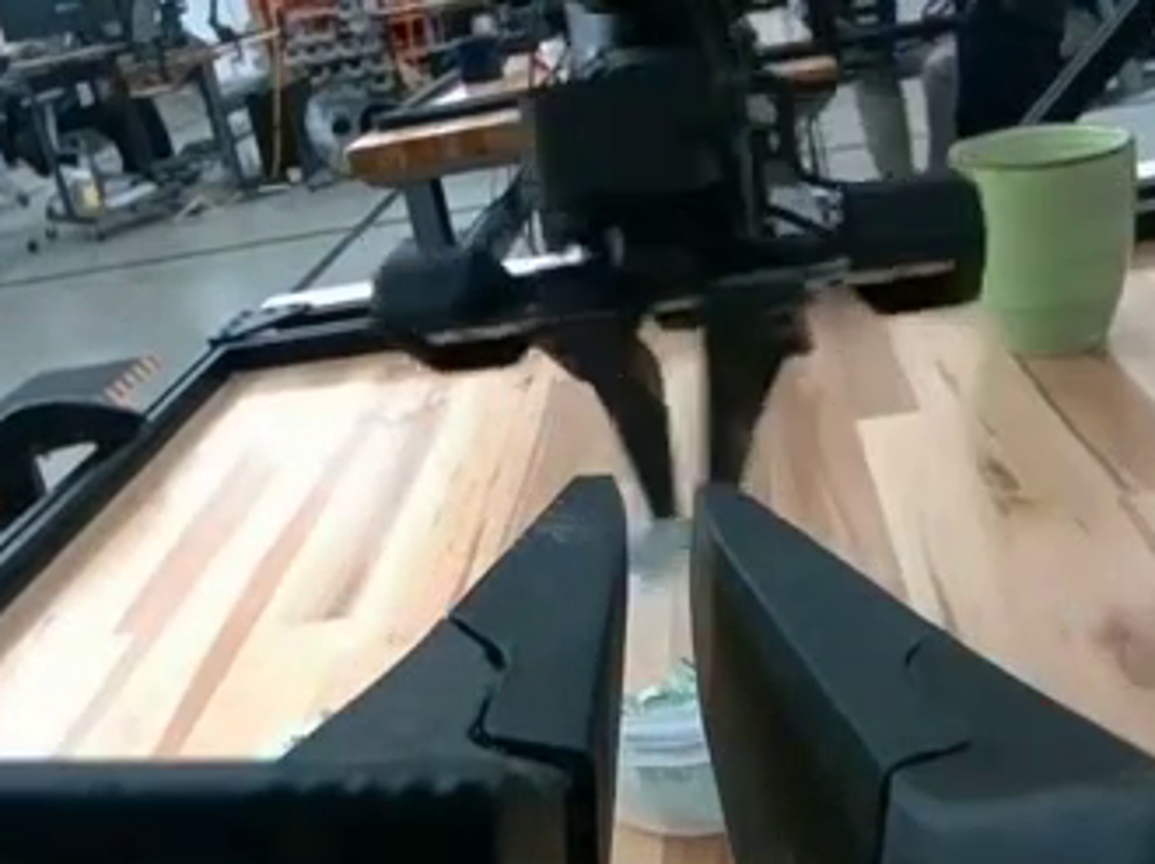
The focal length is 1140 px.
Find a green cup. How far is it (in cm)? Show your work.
Pixel: (1051, 173)
Edges: (1043, 127), (1043, 355)
Apparent size = 355 − 127 = 228 px
Physical size ≈ 11.9 cm
Depth = focal length × physical size ÷ apparent size = 1140 × 11.9 ÷ 228 = 59.5 cm
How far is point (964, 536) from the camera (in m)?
0.444
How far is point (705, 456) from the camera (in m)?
0.353
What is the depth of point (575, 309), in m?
0.339
